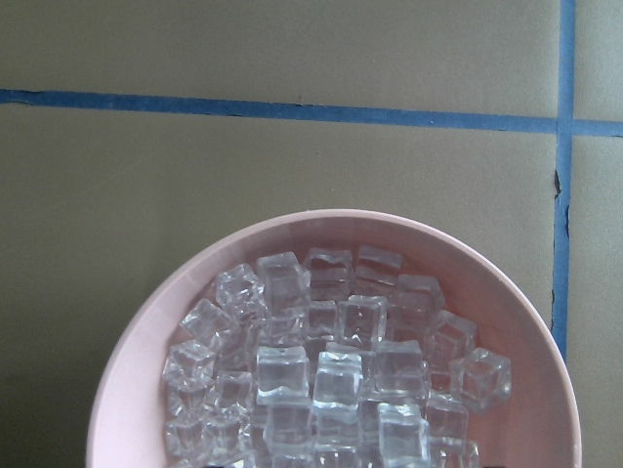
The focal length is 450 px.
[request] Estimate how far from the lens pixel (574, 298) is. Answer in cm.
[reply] 29 cm.
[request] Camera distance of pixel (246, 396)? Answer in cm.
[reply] 23 cm.
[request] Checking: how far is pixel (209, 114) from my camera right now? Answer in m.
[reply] 0.29 m.
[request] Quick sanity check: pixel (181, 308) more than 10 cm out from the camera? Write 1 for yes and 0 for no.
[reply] 1
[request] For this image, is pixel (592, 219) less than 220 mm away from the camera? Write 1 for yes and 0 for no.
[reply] 0
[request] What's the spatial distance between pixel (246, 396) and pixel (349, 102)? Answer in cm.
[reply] 19 cm.
